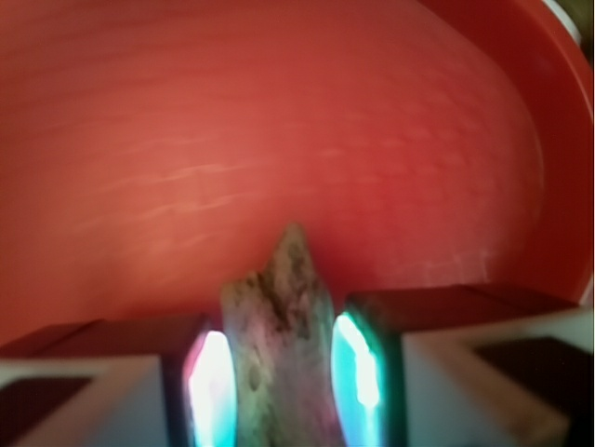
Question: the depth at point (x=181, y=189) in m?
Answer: Roughly 0.076m.

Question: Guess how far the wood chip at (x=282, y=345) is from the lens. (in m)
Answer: Estimated at 0.070m.

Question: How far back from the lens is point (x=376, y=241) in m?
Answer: 0.079m from the camera.

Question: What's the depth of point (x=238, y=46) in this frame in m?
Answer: Roughly 0.078m.

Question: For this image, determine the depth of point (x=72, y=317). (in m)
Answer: Maybe 0.073m.

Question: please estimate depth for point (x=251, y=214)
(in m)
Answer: Somewhere near 0.077m.

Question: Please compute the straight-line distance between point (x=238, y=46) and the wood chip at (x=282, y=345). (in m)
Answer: Roughly 0.075m.

